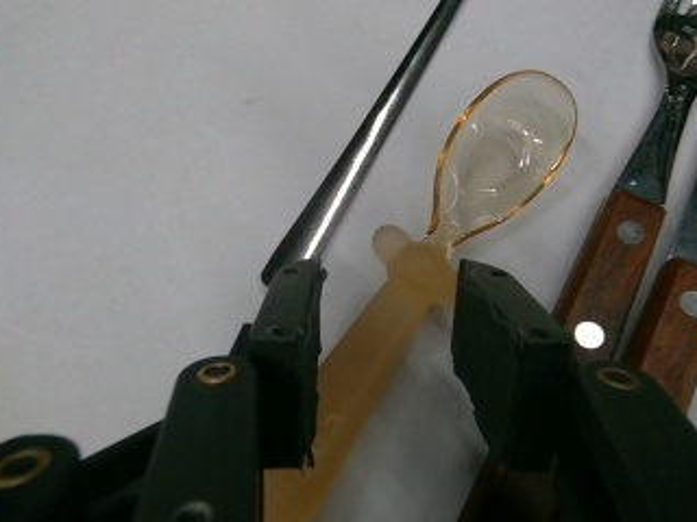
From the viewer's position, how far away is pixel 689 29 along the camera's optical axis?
0.430 ft

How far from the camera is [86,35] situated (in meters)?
0.150

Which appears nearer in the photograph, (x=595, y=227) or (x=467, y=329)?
(x=467, y=329)

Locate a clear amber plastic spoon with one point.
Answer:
(506, 153)

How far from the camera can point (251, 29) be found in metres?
0.146

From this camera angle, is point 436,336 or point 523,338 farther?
point 436,336

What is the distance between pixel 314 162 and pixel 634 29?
10.0cm

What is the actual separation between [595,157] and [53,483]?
132 millimetres

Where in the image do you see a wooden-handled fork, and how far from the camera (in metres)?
(643,164), 0.119 metres

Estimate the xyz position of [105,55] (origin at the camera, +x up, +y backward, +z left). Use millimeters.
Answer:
(65, -147, 77)

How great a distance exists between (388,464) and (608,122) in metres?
0.105

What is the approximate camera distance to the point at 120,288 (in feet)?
0.400

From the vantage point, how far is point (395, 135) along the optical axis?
13.0 cm

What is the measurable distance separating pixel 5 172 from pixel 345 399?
0.402 feet

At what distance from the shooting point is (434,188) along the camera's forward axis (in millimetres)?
120

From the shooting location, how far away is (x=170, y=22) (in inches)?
5.87

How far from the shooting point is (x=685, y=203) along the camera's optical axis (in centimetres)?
11.7

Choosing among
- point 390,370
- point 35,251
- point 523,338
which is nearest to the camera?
point 523,338

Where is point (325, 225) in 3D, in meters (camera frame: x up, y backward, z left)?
(0.009, -0.123, 0.006)
